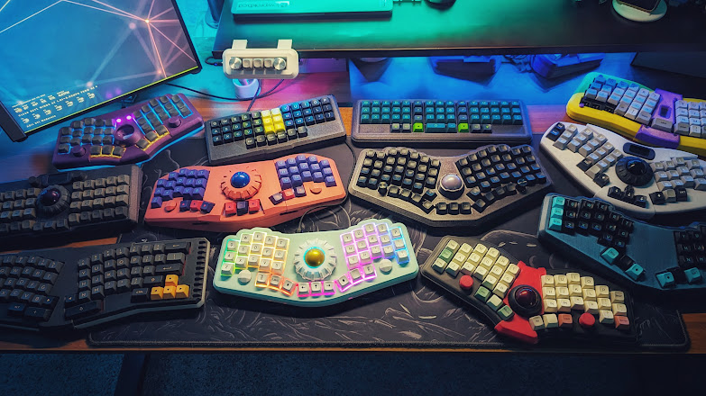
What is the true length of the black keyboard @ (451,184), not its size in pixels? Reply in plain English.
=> Maybe 27.8 cm.
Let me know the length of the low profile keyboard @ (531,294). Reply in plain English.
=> Approximately 27.5 cm.
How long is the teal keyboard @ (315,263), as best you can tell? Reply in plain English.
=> close to 25.6 cm
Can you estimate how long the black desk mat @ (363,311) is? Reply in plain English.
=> Around 73.5 cm, longest side.
